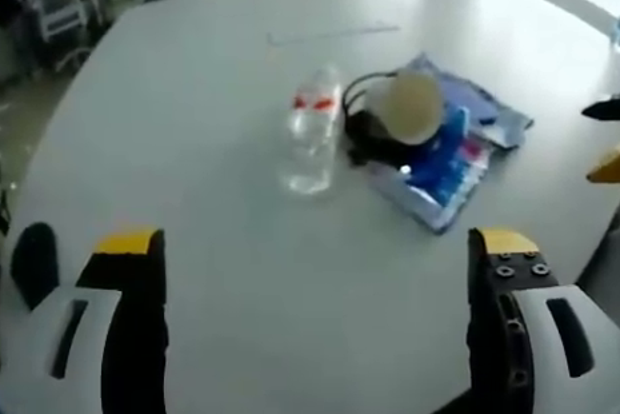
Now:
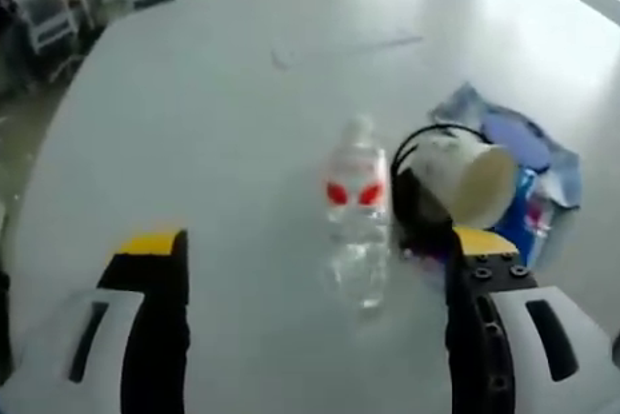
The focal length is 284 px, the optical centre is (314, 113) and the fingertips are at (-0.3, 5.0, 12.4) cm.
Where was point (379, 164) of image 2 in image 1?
[334, 91]
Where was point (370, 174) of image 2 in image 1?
[326, 94]
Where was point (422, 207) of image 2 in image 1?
[371, 131]
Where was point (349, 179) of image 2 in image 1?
[310, 96]
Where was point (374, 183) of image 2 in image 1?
[328, 98]
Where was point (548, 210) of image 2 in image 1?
[488, 148]
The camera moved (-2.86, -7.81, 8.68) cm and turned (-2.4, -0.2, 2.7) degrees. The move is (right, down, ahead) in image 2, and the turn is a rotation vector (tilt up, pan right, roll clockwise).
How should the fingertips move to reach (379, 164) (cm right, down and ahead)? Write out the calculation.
Match in image 1: (334, 91)
Lens distortion: small
Corrected for the turn = (334, 91) rotated by (2.4, 0.2, -2.7) degrees = (334, 78)
Shift in y = 78 - 164 = -86 px
Pixels from centre = 78 - 113 = -35 px
Depth = (focal length * move down - pixels from centre * move ahead) / shift = (284 * (-7.81) - (-35) * 8.68) / (-86) = (-2218.04 - (-303.8)) / (-86) = -1914.24 / (-86) = 22.3 cm
Right of the camera: about 5.3 cm
Down from the camera: about 4.1 cm
From the fingertips = (right, down, depth) - fingertips = (5.3, 4.1, 22.3) - (-0.3, 5.0, 12.4) = (5.6, -0.9, 9.9) cm
If I closed now, would that point be between the fingertips? no
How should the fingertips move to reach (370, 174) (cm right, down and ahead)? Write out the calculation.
Match in image 1: (326, 94)
Lens distortion: small
Corrected for the turn = (326, 94) rotated by (2.4, 0.2, -2.7) degrees = (326, 81)
Shift in y = 81 - 174 = -93 px
Pixels from centre = 81 - 113 = -32 px
Depth = (focal length * move down - pixels from centre * move ahead) / shift = (284 * (-7.81) - (-32) * 8.68) / (-93) = (-2218.04 - (-277.76)) / (-93) = -1940.28 / (-93) = 20.9 cm
Right of the camera = (x - centre x) * depth / focal length = (370 - 314) * 20.9 / 284 = 4.1 cm
Down from the camera = (y - centre y) * depth / focal length = (174 - 113) * 20.9 / 284 = 4.5 cm
From the fingertips = (right, down, depth) - fingertips = (4.1, 4.5, 20.9) - (-0.3, 5.0, 12.4) = (4.4, -0.5, 8.5) cm
If I closed now, would that point be between the fingertips? no
